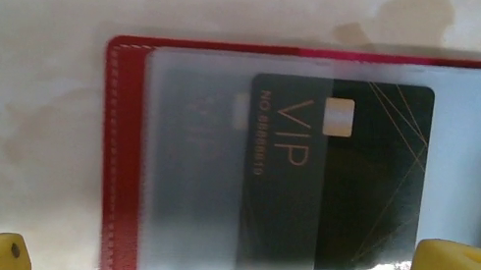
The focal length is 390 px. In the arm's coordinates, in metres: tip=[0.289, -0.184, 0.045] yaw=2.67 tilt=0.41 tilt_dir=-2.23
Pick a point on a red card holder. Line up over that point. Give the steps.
Red card holder: pixel (121, 201)
Spot straight below the gripper: (213, 218)
Error right in the picture: about -0.029 m
Error up in the picture: about 0.004 m
Picture right, in the arm's axes = (cos(yaw), sin(yaw)) = (cos(2.67), sin(2.67)) = (-0.891, 0.454)
Picture up, in the arm's axes = (-sin(yaw), cos(yaw)) = (-0.454, -0.891)
Move = error right * picture right + error up * picture up = -0.029 * (-0.891, 0.454) + 0.004 * (-0.454, -0.891) = (0.024, -0.017) m
Goal = tip + move = (0.289, -0.184) + (0.024, -0.017) = (0.313, -0.201) m
Distance to move = sqrt(0.024^2 + (-0.017)^2) = 0.029 m
Lined up to begin with (within 0.02 m)? 0.029 >= 0.02, so no
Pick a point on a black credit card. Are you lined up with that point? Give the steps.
Black credit card: pixel (342, 172)
Spot straight below the gripper: (213, 218)
Error right in the picture: about 0.040 m
Error up in the picture: about 0.015 m
Picture right, in the arm's axes = (cos(yaw), sin(yaw)) = (cos(2.67), sin(2.67)) = (-0.891, 0.454)
Picture up, in the arm's axes = (-sin(yaw), cos(yaw)) = (-0.454, -0.891)
Move = error right * picture right + error up * picture up = 0.040 * (-0.891, 0.454) + 0.015 * (-0.454, -0.891) = (-0.042, 0.005) m
Goal = tip + move = (0.289, -0.184) + (-0.042, 0.005) = (0.247, -0.179) m
Distance to move = sqrt((-0.042)^2 + 0.005^2) = 0.042 m
Lined up (within 0.02 m)? 0.042 >= 0.02, so no
